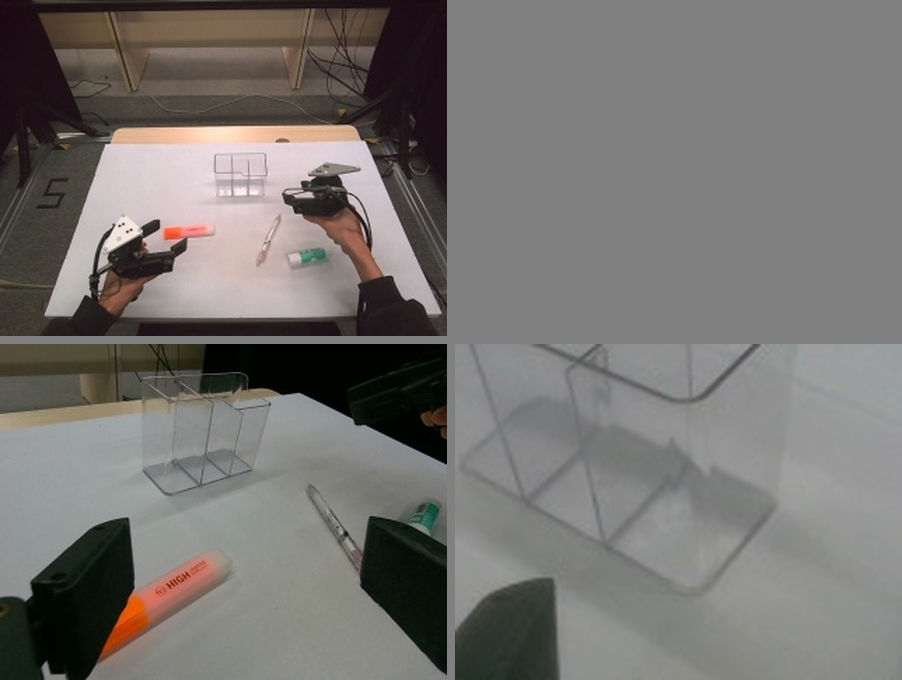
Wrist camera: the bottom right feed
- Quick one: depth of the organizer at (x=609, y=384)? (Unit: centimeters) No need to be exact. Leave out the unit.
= 18
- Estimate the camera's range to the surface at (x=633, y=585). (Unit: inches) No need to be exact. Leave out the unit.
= 9
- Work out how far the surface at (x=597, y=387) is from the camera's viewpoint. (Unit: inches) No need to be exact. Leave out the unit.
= 7
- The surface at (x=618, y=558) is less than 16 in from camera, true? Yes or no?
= Yes.
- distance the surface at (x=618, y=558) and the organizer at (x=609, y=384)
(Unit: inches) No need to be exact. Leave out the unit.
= 3
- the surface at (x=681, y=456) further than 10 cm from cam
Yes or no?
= Yes.
